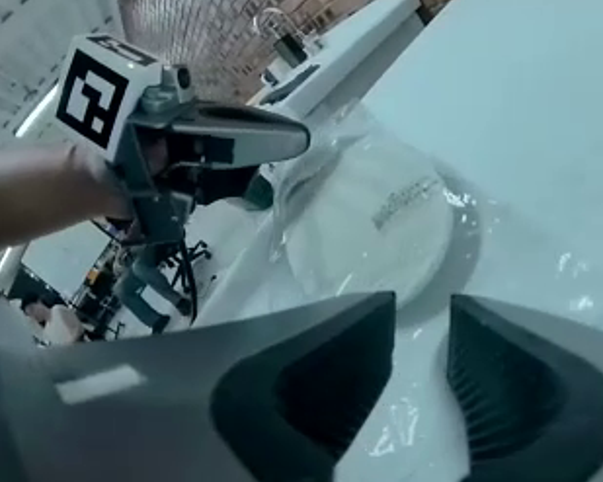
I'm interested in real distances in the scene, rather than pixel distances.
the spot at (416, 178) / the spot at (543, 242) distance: 75 mm
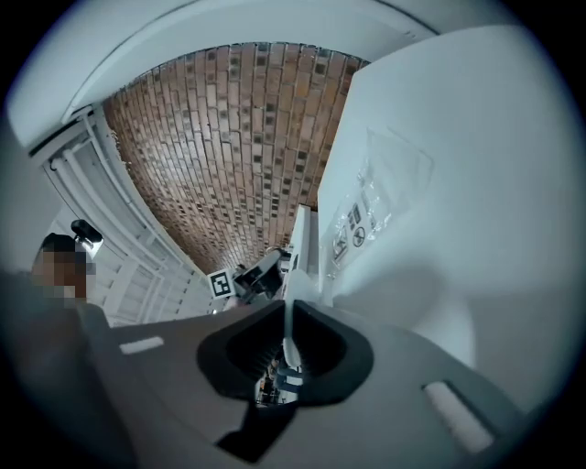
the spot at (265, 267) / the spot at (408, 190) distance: 308 mm
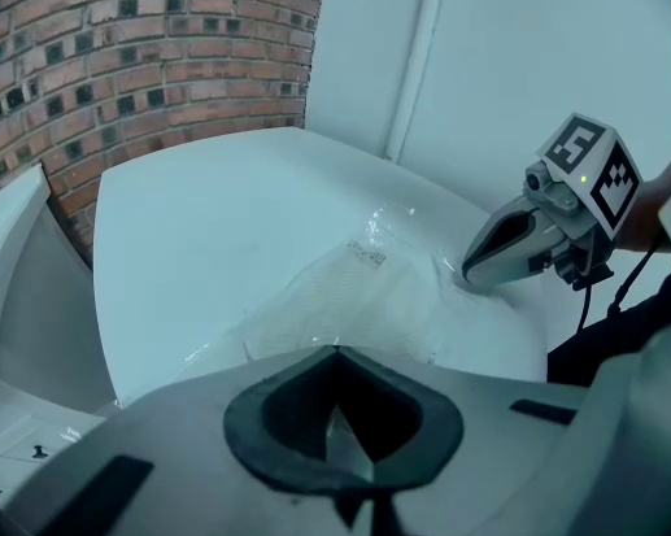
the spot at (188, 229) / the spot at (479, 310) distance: 327 mm
